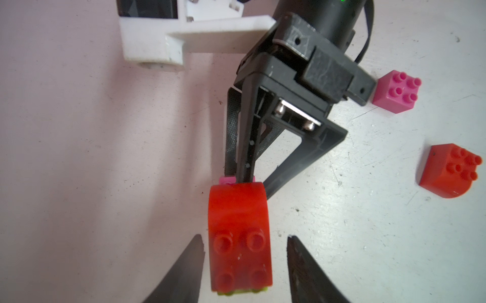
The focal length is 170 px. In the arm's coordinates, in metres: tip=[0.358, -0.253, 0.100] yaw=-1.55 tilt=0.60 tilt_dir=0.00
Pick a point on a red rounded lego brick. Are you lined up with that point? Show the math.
Red rounded lego brick: pixel (439, 180)
Spot straight below the gripper: (243, 245)
Offset right in the image ≈ 0.205 m
Offset up in the image ≈ 0.031 m
Image right, in the arm's axes = (cos(yaw), sin(yaw)) = (cos(-1.55), sin(-1.55)) = (0.021, -1.000)
Image up, in the arm's axes = (-sin(yaw), cos(yaw)) = (1.000, 0.021)
Move = offset right * image right + offset up * image up = 0.205 * (0.021, -1.000) + 0.031 * (1.000, 0.021) = (0.035, -0.204) m
Goal = tip + move = (0.358, -0.253) + (0.035, -0.204) = (0.393, -0.457) m
Distance to move = sqrt(0.035^2 + (-0.204)^2) = 0.207 m
Lined up (within 0.02 m)? 0.207 >= 0.02, so no
